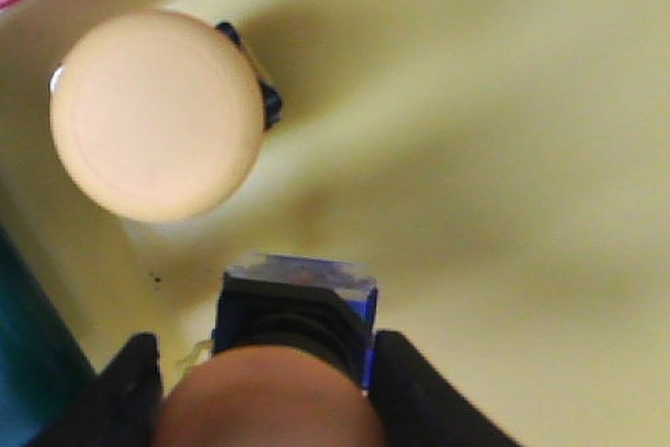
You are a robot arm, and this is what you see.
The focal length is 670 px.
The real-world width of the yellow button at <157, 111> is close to four centimetres.
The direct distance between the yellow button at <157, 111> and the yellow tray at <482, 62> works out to eleven centimetres.
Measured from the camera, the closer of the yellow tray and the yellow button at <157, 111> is the yellow button.
